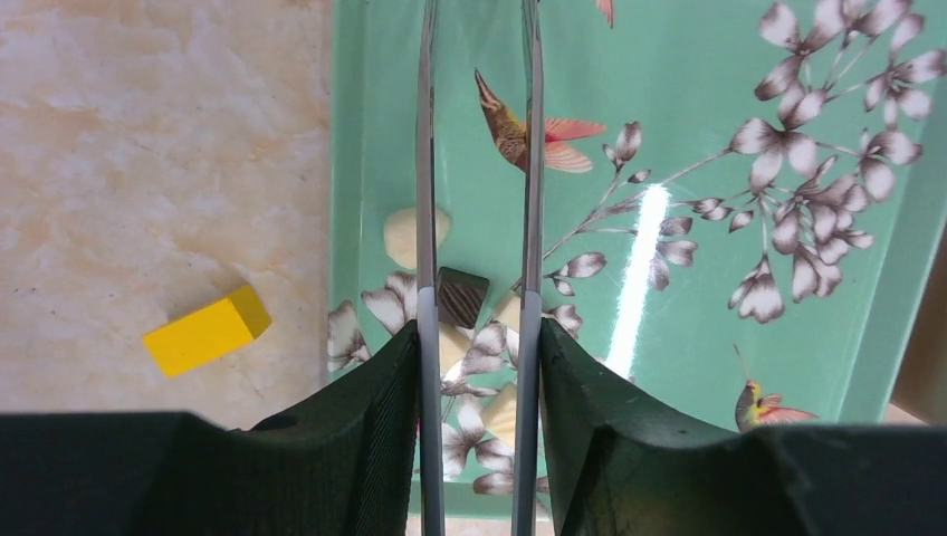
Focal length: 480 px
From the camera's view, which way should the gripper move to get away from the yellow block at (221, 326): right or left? right
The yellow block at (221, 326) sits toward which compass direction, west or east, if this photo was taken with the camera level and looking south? east
